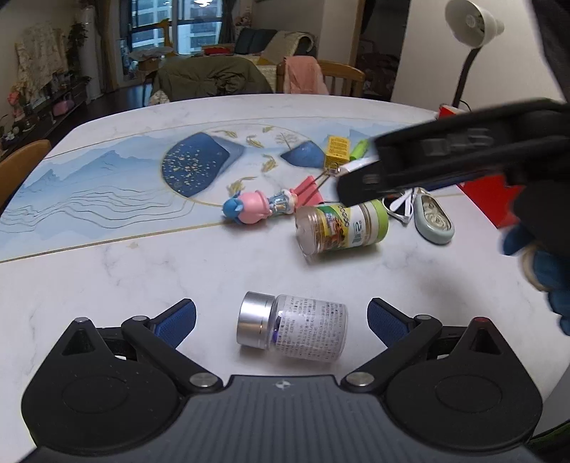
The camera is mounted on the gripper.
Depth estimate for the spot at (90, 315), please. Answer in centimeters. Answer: 18.1 centimeters
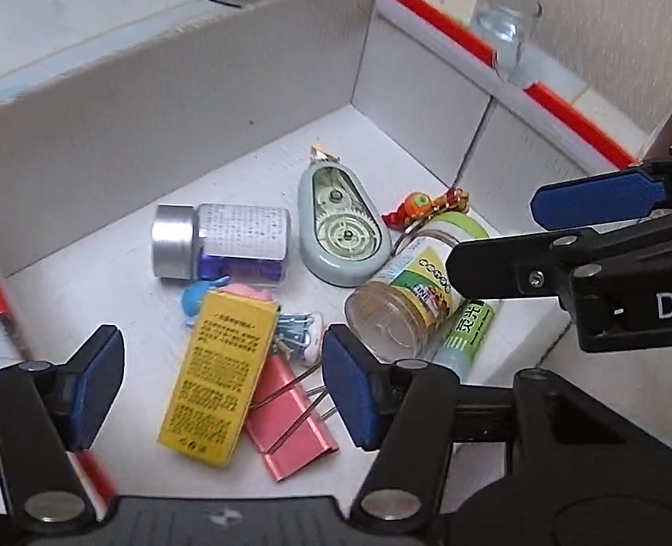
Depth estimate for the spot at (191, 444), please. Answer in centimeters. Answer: 22.4 centimeters
